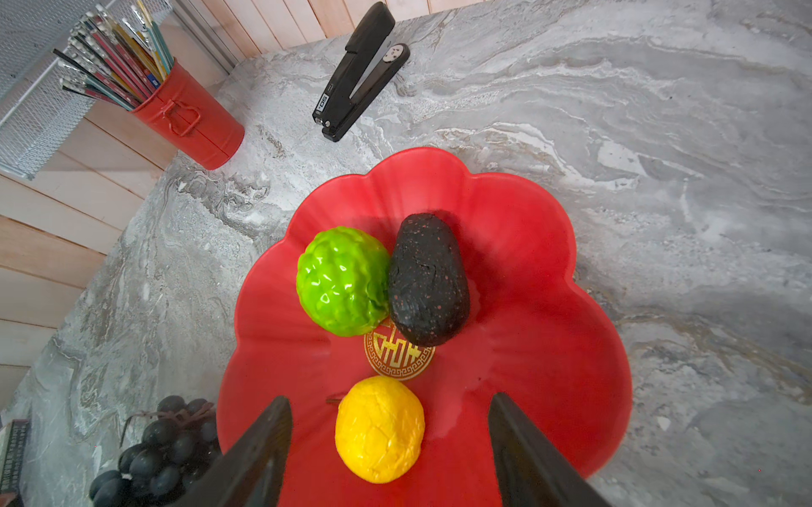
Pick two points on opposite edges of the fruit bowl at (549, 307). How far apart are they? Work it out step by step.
Actual size ≈ 24.3 cm
Opposite edges: (234, 327), (614, 327)
Apparent size = 614 - 234 = 380 px
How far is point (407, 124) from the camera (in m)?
0.316
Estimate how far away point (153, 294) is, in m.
0.383
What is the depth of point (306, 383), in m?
0.219
